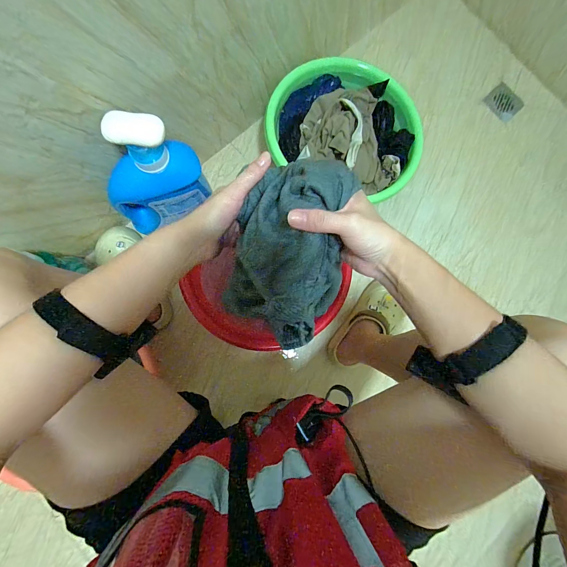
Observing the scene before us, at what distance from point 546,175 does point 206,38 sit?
941 mm

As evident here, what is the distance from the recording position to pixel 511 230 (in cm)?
80.2

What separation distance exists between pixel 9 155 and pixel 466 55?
109.0cm

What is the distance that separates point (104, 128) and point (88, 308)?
1.095 feet

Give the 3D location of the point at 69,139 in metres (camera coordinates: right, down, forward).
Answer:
(-0.321, -0.217, 0.441)

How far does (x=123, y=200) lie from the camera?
565mm

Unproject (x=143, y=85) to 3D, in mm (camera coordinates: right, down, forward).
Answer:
(-217, -308, 458)

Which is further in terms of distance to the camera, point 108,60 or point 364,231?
point 108,60

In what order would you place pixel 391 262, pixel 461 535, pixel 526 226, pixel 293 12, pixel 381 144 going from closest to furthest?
pixel 391 262
pixel 461 535
pixel 293 12
pixel 381 144
pixel 526 226

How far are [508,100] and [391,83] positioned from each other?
40.3 cm

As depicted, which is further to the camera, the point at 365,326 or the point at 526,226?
the point at 526,226

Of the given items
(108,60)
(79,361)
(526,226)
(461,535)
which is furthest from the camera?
(526,226)

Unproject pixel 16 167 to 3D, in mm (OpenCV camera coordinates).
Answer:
(-386, -168, 423)

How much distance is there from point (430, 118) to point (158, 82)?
715 millimetres

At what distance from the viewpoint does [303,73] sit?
26.07 inches

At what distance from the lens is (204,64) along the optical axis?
522 mm

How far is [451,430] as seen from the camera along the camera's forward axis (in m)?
0.354

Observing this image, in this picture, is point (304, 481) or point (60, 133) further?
point (60, 133)

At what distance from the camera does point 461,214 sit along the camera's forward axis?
795mm

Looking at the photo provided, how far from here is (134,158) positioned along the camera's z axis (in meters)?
0.479

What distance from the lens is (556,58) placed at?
2.596 ft

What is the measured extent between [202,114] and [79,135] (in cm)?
26.0

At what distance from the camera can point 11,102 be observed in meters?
0.355
